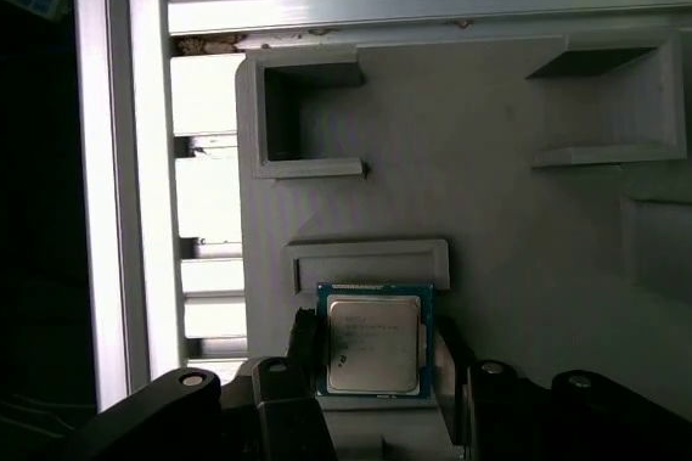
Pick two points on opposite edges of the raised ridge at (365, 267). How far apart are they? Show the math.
Actual size ≈ 5.5 cm
Edge pixels: (292, 269), (449, 265)
Apparent size = √((449 - 292)² + (269 - 265)²) = 157 px
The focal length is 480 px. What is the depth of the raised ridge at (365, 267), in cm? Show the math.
Distance = focal length · actual size / apparent size = 480 · 5.5 / 157 = 16.8 cm
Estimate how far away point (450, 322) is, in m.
0.15
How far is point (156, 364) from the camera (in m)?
0.19
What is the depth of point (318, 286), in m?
0.16
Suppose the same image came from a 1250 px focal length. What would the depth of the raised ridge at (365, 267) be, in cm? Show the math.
Distance = focal length · actual size / apparent size = 1250 · 5.5 / 157 = 43.8 cm
